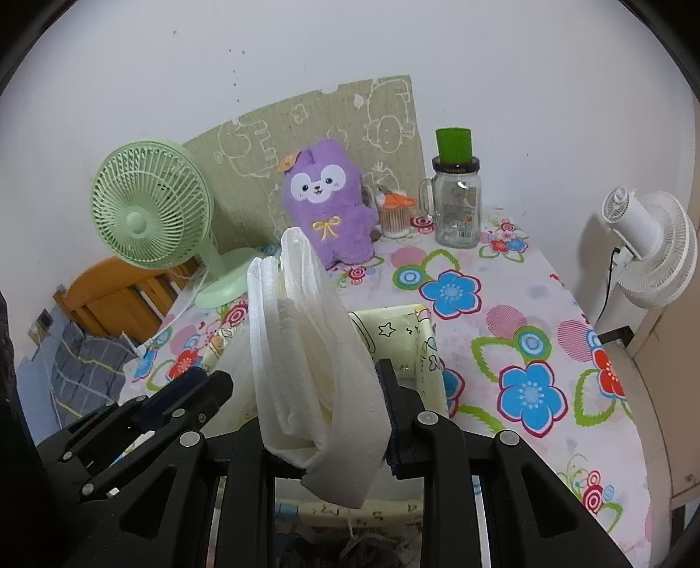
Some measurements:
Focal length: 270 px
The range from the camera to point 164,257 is 338 millimeters.
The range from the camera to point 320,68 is 329 millimeters.
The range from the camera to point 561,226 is 487 millimeters.
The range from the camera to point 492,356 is 256 millimeters.
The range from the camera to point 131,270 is 581 millimeters.
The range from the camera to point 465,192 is 341 millimeters.
